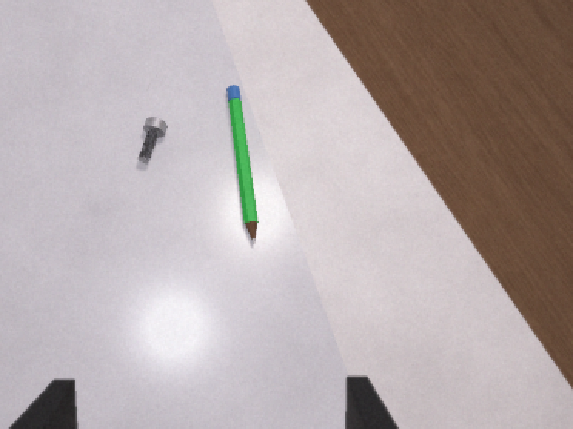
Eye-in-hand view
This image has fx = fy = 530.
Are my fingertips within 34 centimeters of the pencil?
yep

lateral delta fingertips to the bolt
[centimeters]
left 5.8 centimeters

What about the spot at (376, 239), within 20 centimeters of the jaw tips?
nope

